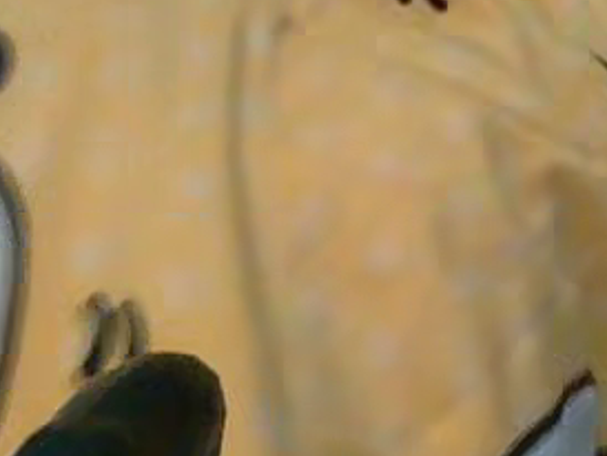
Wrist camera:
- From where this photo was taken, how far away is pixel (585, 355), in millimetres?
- 329 millimetres.
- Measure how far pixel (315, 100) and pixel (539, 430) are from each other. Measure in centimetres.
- 13.0 centimetres.
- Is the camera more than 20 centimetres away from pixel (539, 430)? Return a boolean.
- True
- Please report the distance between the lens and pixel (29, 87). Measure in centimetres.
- 26.6 centimetres.
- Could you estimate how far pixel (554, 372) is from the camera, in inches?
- 11.9 inches.
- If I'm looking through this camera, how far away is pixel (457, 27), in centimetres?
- 34.0 centimetres.
